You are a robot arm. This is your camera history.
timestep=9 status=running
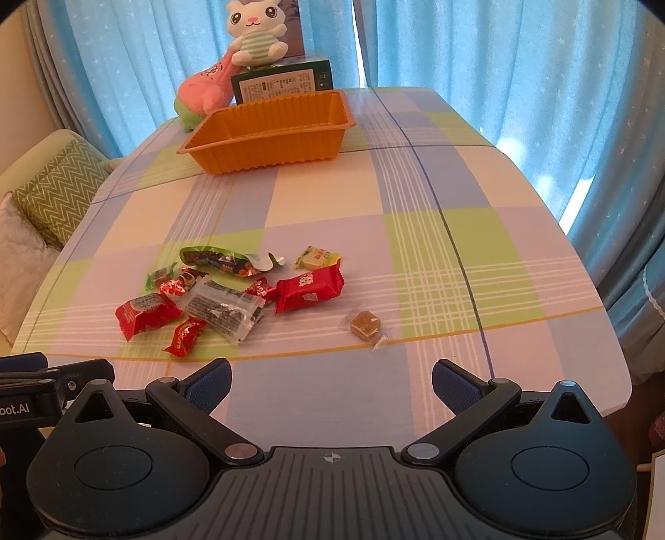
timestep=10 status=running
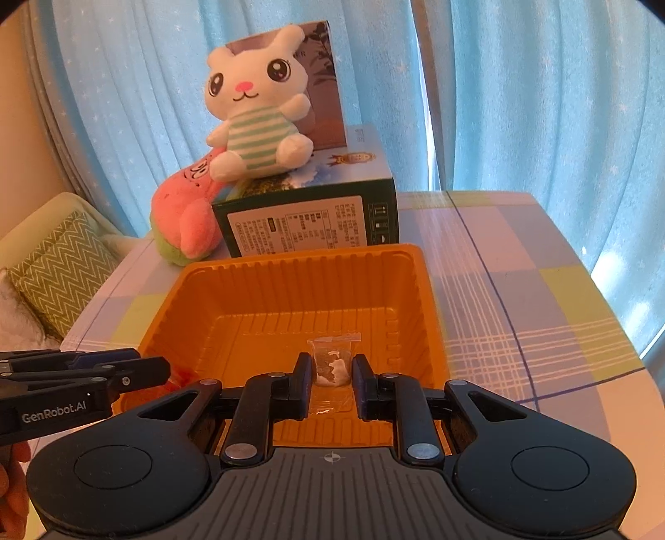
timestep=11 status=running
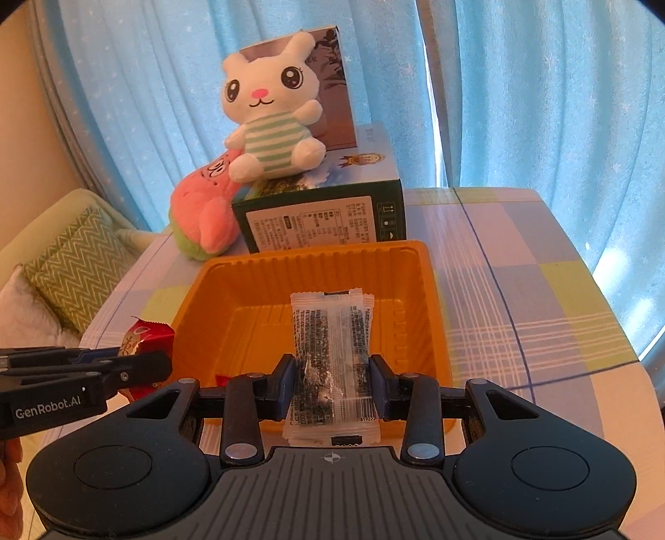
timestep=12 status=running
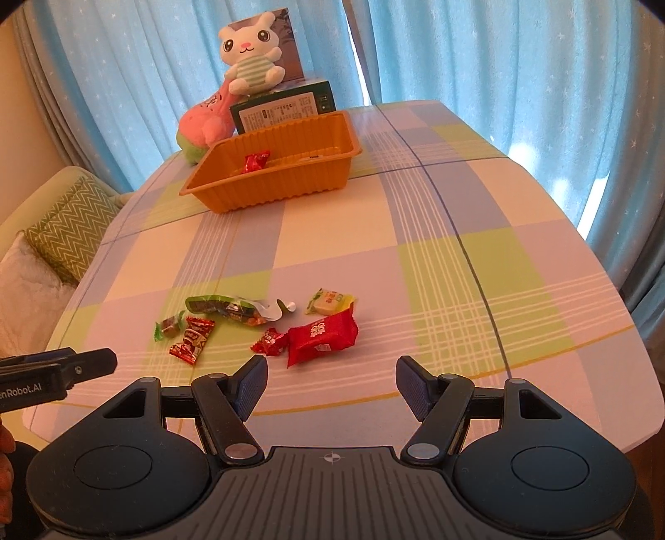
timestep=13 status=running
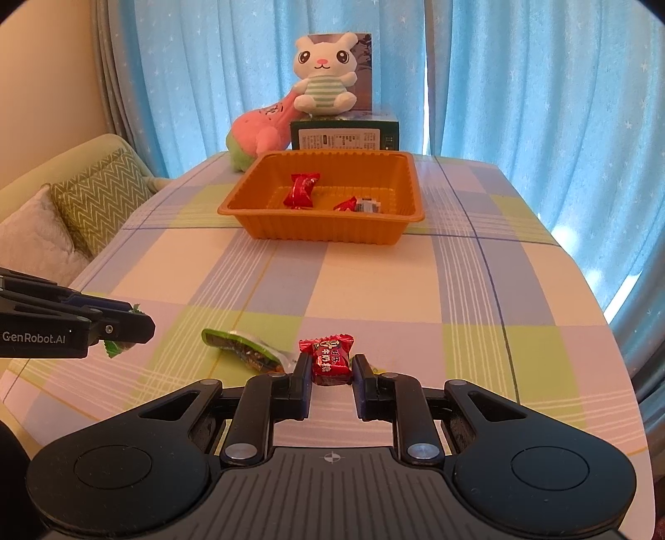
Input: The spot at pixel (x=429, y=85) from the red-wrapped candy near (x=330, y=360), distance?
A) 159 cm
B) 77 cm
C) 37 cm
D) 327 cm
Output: B)
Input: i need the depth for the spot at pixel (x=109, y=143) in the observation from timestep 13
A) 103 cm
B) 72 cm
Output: A)
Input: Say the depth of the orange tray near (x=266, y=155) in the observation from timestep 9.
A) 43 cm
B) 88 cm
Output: A)
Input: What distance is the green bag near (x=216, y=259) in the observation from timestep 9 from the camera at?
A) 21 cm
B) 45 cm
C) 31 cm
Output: C)
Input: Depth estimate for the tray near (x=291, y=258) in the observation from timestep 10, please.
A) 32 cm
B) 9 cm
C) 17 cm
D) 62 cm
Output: A)
